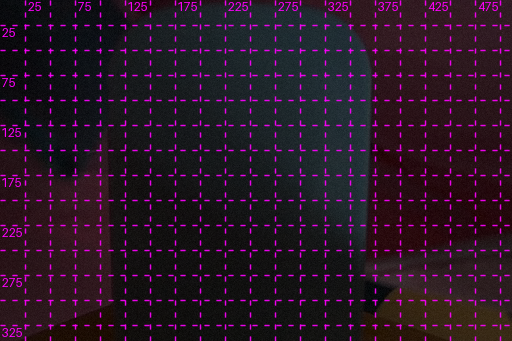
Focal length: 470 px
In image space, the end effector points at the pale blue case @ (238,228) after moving up.
